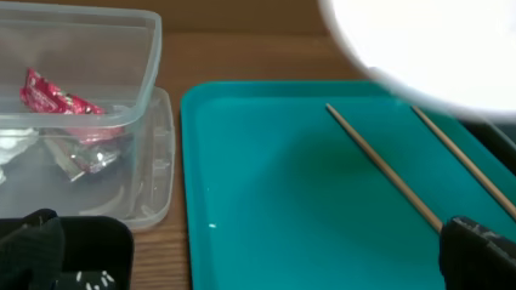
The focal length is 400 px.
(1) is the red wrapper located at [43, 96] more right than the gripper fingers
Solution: nope
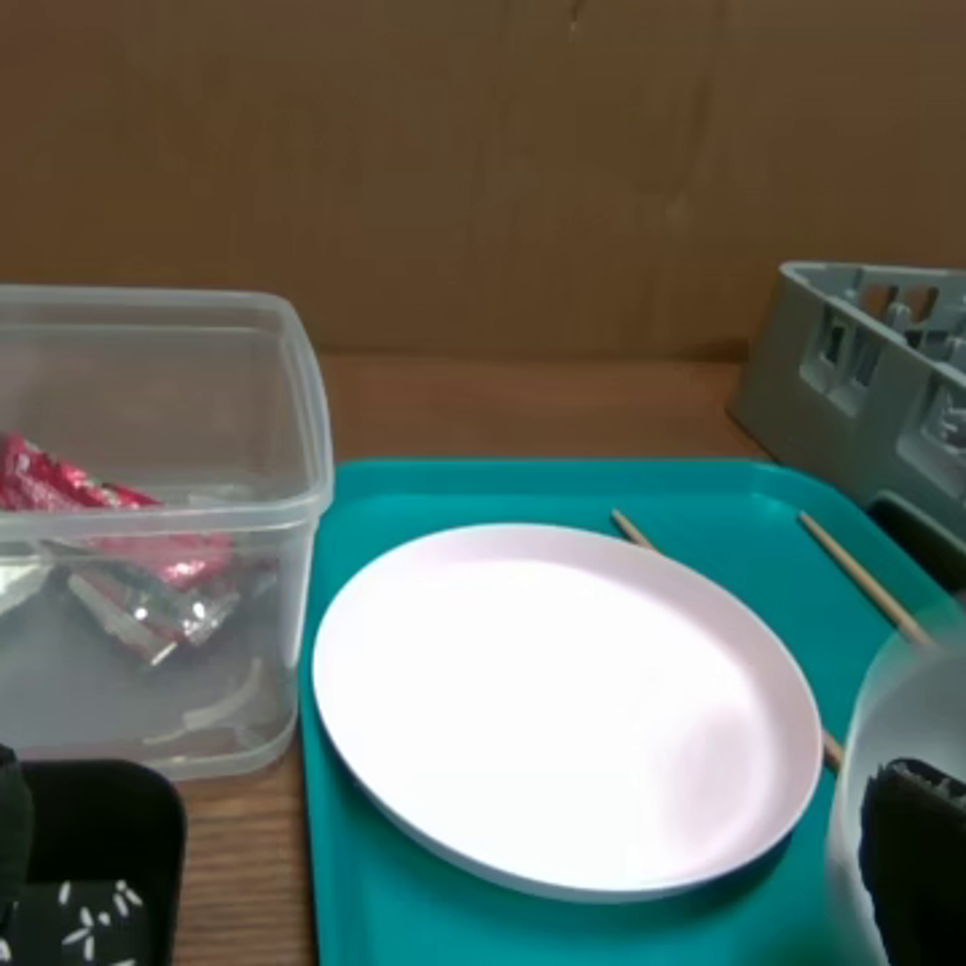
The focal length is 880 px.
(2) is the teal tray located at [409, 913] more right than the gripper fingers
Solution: nope
